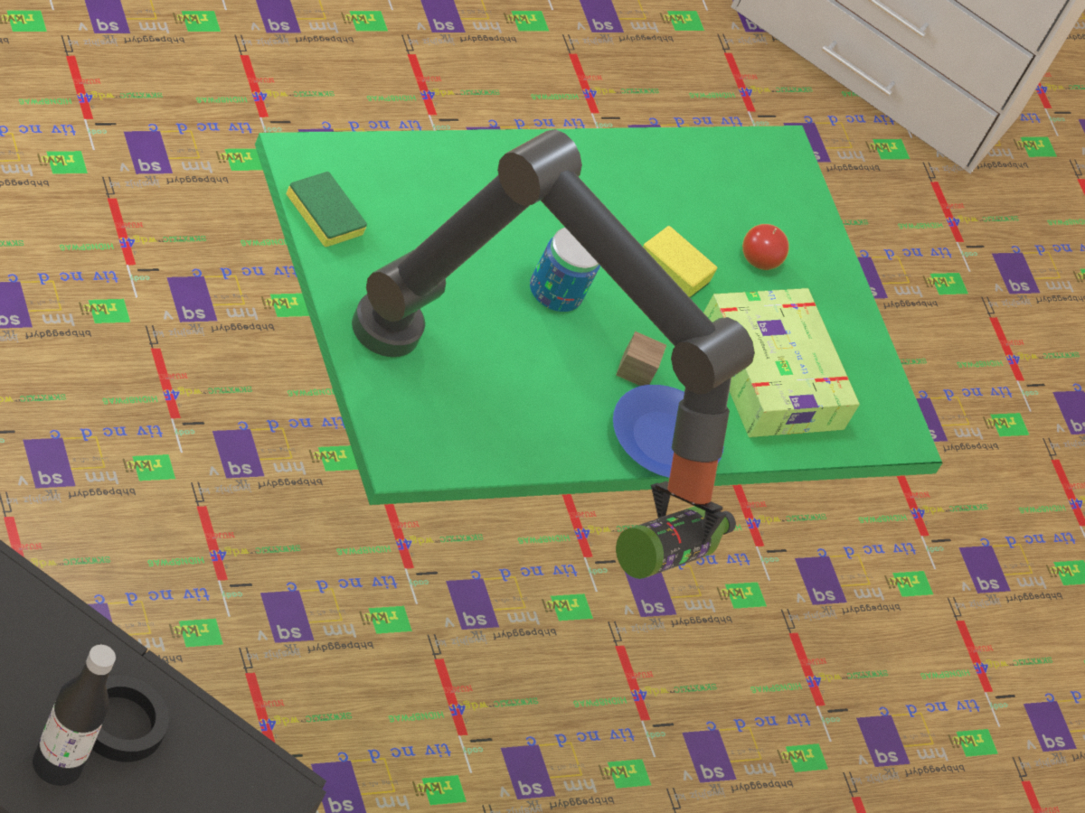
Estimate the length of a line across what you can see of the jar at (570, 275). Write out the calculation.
Physical size ≈ 8.0 cm
Opposite edges: (539, 259), (590, 285)
Size in the image = √((590 − 539)² + (285 − 259)²) = 57 px
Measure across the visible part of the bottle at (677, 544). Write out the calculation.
Physical size ≈ 6.6 cm
Opposite edges: (668, 515), (684, 563)
Size in the image = √((684 − 668)² + (563 − 515)²) = 51 px
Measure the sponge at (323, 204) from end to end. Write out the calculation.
Physical size ≈ 11.0 cm
Opposite edges: (304, 178), (348, 238)
Size in the image = √((348 − 304)² + (238 − 178)²) = 74 px
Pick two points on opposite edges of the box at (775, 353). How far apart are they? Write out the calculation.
Physical size ≈ 22.3 cm
Opposite edges: (750, 292), (808, 432)
Size in the image = √((808 − 750)² + (432 − 292)²) = 152 px
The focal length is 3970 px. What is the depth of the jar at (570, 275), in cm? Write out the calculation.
Distance = focal length × physical size ÷ size in the image = 3970 × 8.0 ÷ 57 = 557.2 cm
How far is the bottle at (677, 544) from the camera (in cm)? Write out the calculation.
Distance = focal length × physical size ÷ size in the image = 3970 × 6.6 ÷ 51 = 513.8 cm
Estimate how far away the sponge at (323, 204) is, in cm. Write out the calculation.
Distance = focal length × physical size ÷ size in the image = 3970 × 11.0 ÷ 74 = 590.1 cm
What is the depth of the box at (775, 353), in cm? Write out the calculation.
Distance = focal length × physical size ÷ size in the image = 3970 × 22.3 ÷ 152 = 582.4 cm
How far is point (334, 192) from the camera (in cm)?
558.5
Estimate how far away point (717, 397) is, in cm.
513.7
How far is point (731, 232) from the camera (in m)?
5.823
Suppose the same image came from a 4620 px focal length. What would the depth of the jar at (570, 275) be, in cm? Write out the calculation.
Distance = focal length × physical size ÷ size in the image = 4620 × 8.0 ÷ 57 = 648.4 cm
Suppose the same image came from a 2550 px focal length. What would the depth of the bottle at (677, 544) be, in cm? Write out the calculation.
Distance = focal length × physical size ÷ size in the image = 2550 × 6.6 ÷ 51 = 330.0 cm
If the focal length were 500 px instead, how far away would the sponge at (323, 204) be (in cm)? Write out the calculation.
Distance = focal length × physical size ÷ size in the image = 500 × 11.0 ÷ 74 = 74.3 cm
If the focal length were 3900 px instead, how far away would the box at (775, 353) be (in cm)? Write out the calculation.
Distance = focal length × physical size ÷ size in the image = 3900 × 22.3 ÷ 152 = 572.2 cm
